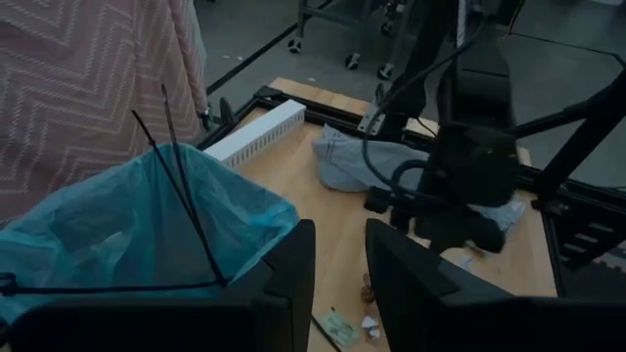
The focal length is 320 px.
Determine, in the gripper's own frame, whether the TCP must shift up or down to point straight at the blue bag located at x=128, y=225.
Down.
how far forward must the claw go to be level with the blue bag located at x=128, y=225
19.6 centimetres.
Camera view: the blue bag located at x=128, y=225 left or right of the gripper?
Left.
